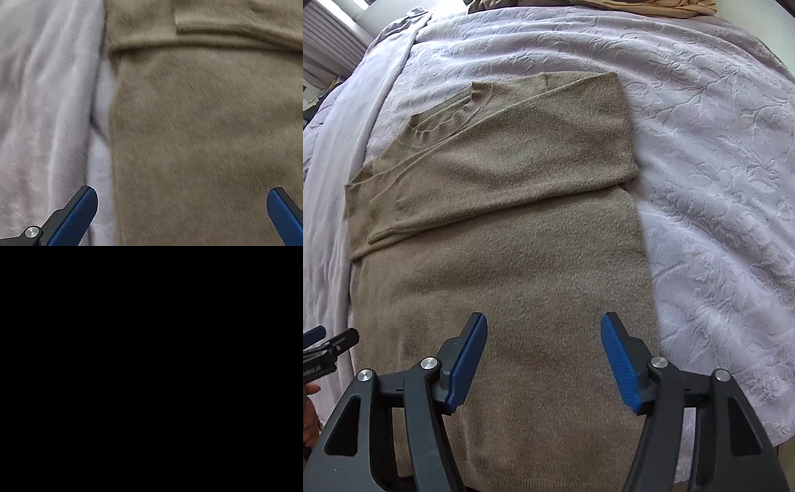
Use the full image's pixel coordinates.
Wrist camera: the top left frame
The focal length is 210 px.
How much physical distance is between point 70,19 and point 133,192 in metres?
0.191

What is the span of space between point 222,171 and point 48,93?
0.180 m

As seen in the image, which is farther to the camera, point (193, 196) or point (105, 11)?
point (105, 11)

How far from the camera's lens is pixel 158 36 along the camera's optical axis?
185 millimetres

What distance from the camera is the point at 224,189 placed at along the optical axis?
0.151 metres

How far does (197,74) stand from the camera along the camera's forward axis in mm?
171

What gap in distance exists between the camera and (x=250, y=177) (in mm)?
148

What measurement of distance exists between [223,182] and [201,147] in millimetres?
34

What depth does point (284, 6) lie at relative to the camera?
15.7cm

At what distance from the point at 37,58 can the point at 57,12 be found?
0.061 metres

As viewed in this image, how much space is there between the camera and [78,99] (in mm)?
191

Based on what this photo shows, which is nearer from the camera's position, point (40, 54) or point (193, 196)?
point (193, 196)

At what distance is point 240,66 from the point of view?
0.167 m

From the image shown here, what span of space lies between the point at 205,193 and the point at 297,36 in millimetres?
170

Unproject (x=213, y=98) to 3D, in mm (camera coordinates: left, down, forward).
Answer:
(-50, -21, 166)

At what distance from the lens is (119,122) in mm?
191

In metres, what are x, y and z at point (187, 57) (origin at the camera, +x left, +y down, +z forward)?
(-0.031, -0.059, 0.177)

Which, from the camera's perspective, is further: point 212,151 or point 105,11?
point 105,11

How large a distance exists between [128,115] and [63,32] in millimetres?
121

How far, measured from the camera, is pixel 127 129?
0.616 feet

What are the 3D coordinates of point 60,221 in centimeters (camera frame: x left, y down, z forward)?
(4.1, 4.2, 7.7)
